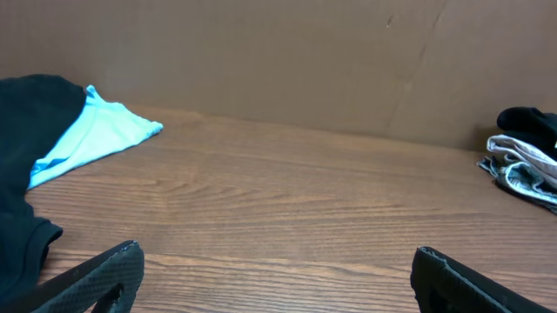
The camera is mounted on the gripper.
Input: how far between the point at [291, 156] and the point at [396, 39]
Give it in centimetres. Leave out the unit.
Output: 31.4
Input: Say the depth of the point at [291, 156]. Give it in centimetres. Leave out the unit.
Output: 50.8
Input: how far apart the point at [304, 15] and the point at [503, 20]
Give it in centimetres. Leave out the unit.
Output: 40.8
